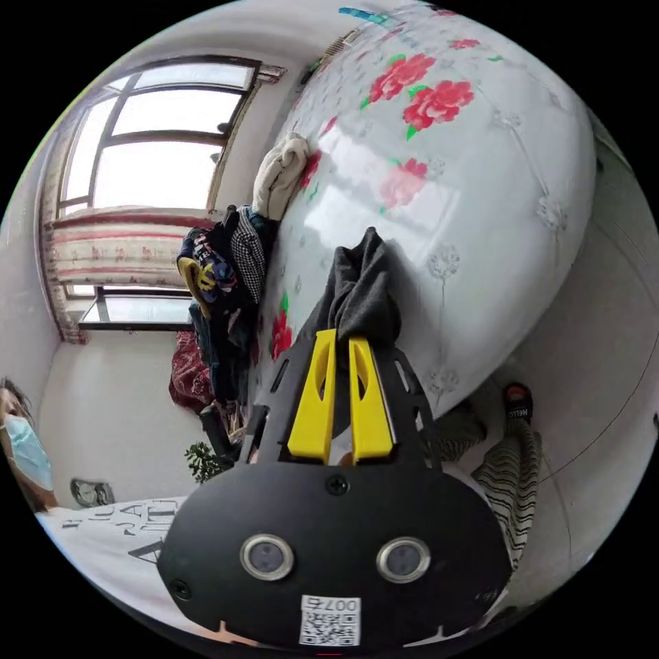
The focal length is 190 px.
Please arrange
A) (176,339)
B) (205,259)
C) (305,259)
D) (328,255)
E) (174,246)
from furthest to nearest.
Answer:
1. (176,339)
2. (174,246)
3. (205,259)
4. (305,259)
5. (328,255)

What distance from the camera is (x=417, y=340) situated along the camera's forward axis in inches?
8.54

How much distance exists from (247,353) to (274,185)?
86.4 centimetres

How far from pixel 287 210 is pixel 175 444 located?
82.91 inches

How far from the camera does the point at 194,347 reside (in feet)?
5.491

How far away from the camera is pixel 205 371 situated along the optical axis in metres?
1.544

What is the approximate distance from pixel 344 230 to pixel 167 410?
7.506 feet

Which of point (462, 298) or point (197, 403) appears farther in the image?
point (197, 403)

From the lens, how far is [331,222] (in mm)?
371

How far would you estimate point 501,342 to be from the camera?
15.6 centimetres

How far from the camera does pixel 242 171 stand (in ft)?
4.312

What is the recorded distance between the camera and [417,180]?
7.81 inches

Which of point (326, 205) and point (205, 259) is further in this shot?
point (205, 259)

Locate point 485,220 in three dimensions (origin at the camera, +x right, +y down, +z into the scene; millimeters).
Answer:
(154, -116, 136)

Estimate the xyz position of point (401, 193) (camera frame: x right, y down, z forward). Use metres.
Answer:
(0.100, -0.205, 0.224)

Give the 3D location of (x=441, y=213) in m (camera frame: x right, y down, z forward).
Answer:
(0.127, -0.143, 0.177)

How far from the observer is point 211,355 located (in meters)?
0.890

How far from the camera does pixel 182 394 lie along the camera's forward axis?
5.014 feet

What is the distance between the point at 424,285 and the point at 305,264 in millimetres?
337

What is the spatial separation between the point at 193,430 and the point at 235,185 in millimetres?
2428

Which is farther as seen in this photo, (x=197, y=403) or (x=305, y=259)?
(x=197, y=403)

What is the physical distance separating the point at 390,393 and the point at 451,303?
155 mm

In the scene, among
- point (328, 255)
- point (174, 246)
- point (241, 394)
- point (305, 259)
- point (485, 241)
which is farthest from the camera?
point (174, 246)
